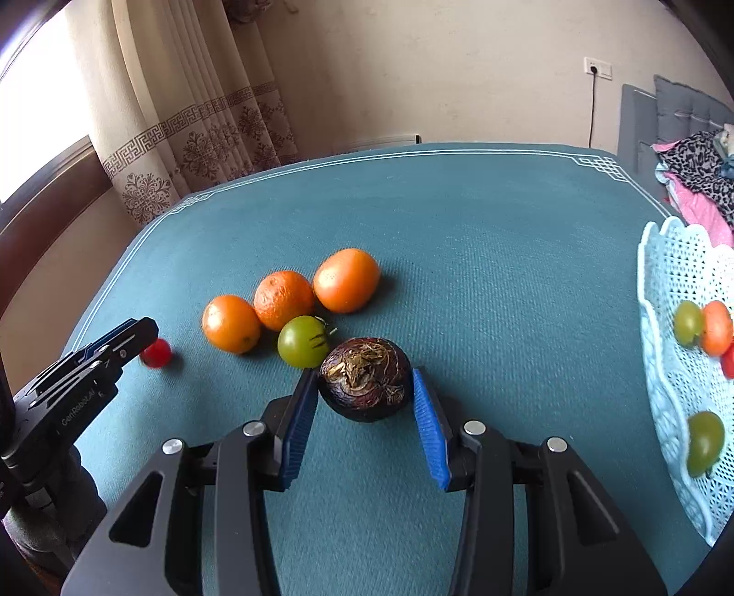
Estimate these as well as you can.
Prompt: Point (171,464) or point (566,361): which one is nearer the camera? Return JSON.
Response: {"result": "point (171,464)"}

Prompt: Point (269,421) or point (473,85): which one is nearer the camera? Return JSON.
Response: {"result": "point (269,421)"}

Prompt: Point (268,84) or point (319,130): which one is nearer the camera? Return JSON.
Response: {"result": "point (268,84)"}

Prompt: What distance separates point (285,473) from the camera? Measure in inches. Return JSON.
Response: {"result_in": 2.5}

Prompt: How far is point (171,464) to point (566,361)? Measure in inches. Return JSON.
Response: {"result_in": 7.0}

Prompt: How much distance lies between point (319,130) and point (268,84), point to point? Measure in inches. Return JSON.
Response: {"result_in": 13.9}

